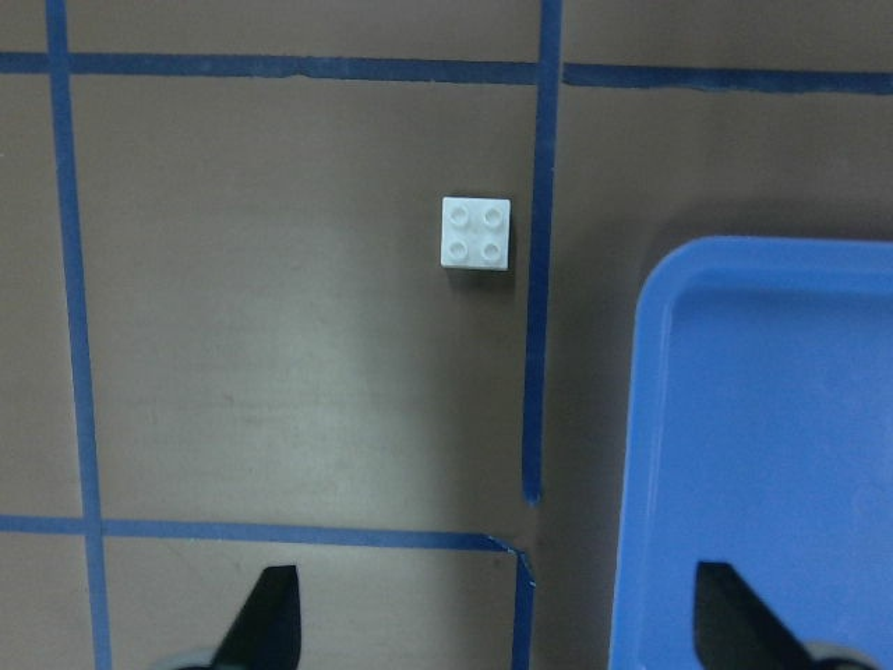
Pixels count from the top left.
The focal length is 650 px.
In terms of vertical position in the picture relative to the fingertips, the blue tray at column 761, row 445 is further up.
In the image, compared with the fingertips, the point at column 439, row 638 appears lower.
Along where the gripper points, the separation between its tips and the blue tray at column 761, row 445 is 0.164 meters.
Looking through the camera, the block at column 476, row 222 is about 0.313 meters away.
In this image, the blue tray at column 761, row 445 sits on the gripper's right.
